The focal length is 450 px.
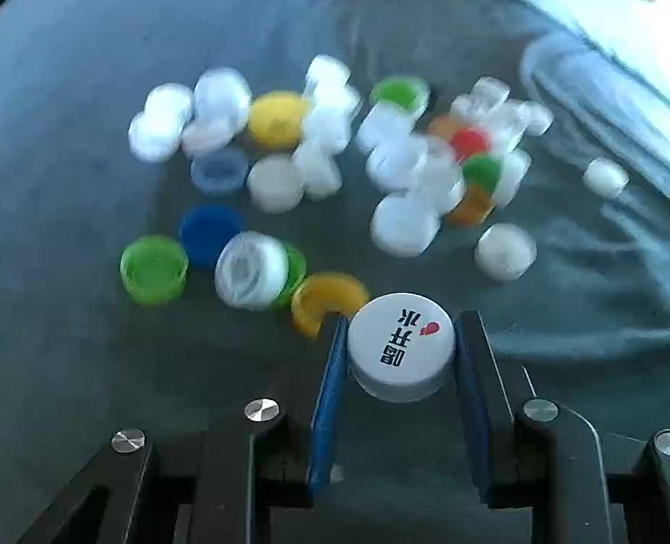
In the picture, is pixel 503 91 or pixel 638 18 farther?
pixel 638 18

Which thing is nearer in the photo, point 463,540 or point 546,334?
point 463,540

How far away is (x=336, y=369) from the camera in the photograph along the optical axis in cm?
9.7

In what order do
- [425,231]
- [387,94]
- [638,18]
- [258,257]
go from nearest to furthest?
[258,257]
[425,231]
[387,94]
[638,18]

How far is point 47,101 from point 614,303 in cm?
38.9

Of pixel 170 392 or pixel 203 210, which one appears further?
pixel 203 210

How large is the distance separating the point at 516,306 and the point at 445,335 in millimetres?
126

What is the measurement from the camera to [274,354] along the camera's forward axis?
0.179 m

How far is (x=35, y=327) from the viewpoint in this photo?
163mm

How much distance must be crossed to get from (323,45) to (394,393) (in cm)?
32.9

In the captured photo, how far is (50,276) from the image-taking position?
179 mm

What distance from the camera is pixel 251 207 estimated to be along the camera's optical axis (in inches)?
8.88

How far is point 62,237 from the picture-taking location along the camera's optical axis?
7.59 inches

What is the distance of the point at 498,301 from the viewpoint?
0.216m

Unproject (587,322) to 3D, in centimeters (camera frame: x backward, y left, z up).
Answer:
(-21.2, -13.4, -3.1)

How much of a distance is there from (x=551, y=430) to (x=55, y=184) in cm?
25.1

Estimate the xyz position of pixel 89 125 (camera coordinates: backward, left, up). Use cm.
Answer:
(-24.1, 15.9, 8.6)

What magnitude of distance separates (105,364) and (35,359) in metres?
0.034

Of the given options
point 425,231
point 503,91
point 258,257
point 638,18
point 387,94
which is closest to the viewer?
point 258,257

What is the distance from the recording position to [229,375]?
0.170m

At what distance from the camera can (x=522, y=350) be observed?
0.633 feet

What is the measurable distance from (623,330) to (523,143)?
0.558 feet

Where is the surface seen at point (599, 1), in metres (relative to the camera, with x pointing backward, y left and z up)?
(-0.539, -0.430, 0.442)
